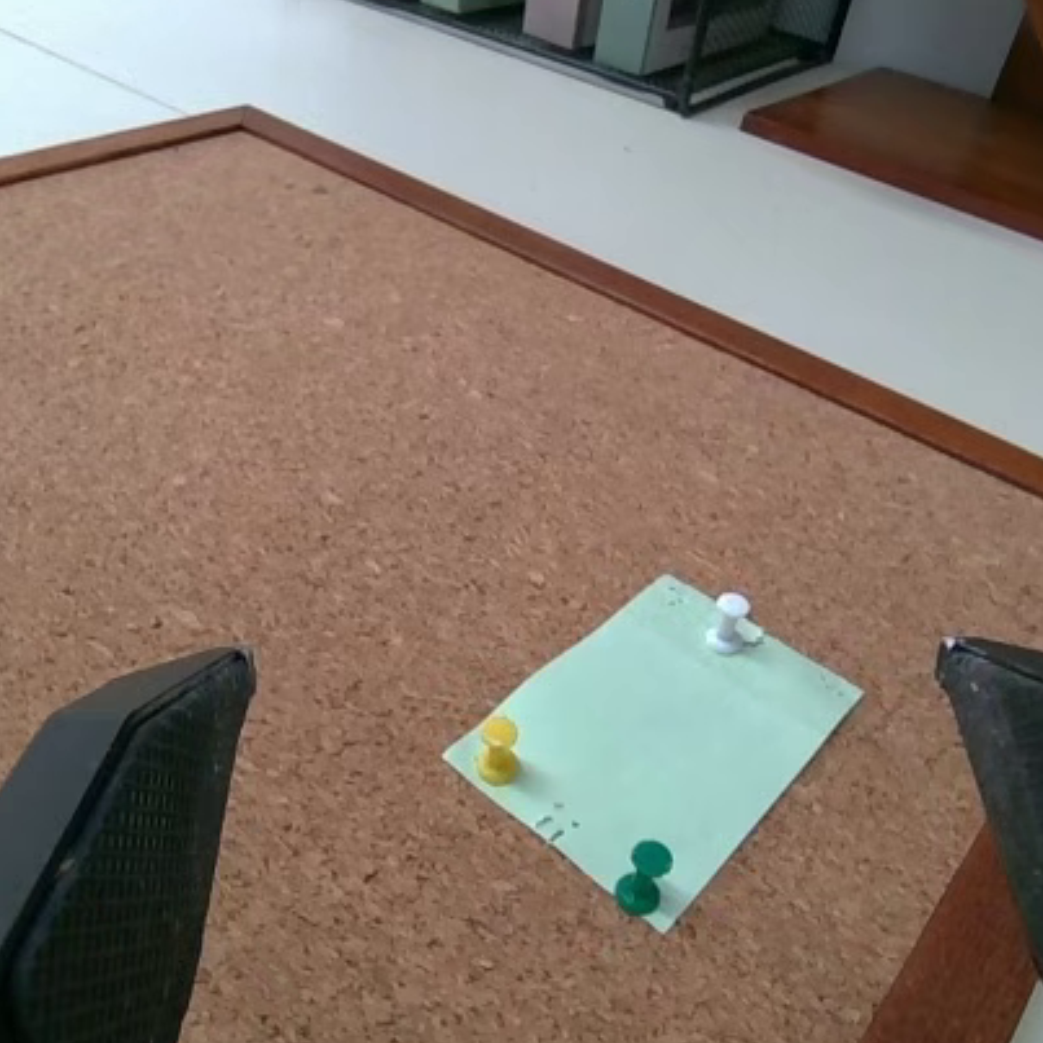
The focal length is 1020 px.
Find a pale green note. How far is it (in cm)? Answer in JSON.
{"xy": [656, 738], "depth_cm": 19.2}
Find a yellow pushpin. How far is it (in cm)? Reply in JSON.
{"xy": [495, 764], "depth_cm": 18.1}
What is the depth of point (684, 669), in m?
0.208
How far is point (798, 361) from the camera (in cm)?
30.7
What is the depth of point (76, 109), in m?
0.429
